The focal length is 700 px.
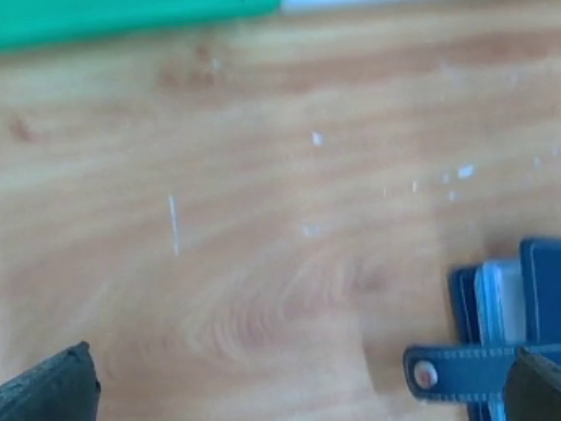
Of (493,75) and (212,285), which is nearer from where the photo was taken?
(212,285)

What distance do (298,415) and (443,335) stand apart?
7.2 cm

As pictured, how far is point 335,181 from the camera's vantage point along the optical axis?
0.980 feet

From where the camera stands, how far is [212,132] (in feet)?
0.950

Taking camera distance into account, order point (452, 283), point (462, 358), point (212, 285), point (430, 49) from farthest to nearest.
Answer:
point (430, 49), point (452, 283), point (212, 285), point (462, 358)

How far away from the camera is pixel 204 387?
0.873ft

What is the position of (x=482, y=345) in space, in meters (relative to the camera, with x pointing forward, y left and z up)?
(0.262, -0.077, -0.052)

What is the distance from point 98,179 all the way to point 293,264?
83 millimetres

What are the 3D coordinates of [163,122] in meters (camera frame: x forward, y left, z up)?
(0.286, 0.046, 0.034)

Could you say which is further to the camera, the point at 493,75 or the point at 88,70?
the point at 493,75

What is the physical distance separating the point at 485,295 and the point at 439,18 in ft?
0.430

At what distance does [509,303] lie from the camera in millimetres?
279

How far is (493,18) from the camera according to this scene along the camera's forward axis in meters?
0.337

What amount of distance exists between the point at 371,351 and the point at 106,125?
0.139m

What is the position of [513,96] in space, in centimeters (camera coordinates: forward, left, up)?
(33.0, -10.9, 5.3)

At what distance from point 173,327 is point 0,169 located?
86mm

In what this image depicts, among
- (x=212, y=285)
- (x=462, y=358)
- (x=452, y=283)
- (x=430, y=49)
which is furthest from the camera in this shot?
(x=430, y=49)

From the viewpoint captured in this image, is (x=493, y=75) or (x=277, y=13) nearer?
(x=277, y=13)

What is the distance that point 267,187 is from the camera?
0.290 metres

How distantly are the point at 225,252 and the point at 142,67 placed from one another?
0.265 feet

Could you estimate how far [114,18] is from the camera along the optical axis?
257 millimetres

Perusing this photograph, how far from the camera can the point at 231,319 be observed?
10.81 inches

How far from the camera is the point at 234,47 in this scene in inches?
11.82
